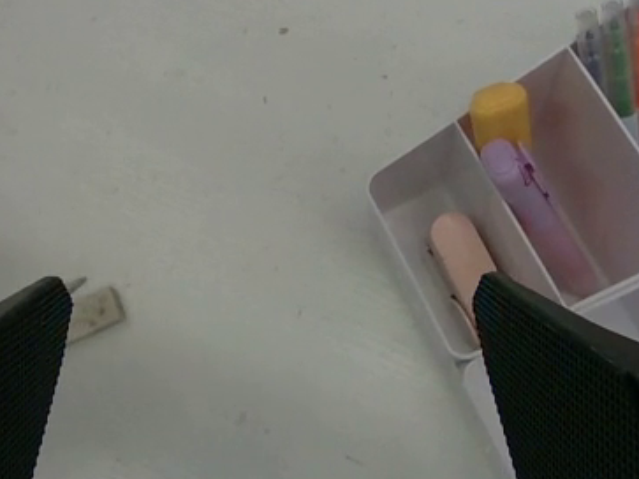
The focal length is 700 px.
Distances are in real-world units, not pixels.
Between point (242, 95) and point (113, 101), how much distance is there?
8.3 centimetres

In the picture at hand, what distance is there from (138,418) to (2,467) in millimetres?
284

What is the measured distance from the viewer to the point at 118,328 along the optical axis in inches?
15.59

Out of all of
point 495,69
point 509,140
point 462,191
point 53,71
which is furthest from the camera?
point 53,71

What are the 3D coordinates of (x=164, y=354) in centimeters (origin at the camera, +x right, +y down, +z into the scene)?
(-8.8, 6.5, 39.1)

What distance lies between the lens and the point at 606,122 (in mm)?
283

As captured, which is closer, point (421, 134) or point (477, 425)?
point (477, 425)

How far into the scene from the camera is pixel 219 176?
1.343ft

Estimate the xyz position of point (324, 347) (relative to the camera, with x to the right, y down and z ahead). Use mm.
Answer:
(2, 58, 383)

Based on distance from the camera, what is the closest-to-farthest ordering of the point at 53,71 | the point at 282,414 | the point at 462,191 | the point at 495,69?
1. the point at 462,191
2. the point at 282,414
3. the point at 495,69
4. the point at 53,71

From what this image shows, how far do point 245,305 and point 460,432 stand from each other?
0.432 ft

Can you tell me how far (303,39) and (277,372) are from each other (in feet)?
0.656

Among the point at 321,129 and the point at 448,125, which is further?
the point at 321,129

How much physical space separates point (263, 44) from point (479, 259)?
0.191m

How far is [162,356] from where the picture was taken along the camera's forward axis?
1.282ft

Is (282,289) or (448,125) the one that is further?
(282,289)

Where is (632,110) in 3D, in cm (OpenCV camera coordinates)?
(13.3, -5.5, 29.9)

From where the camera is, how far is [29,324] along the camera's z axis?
12.3cm

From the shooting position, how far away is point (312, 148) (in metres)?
0.407

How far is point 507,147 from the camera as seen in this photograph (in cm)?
28.6

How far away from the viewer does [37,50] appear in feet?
1.446

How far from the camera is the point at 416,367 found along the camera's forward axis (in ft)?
1.234

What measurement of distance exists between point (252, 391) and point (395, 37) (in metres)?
0.223
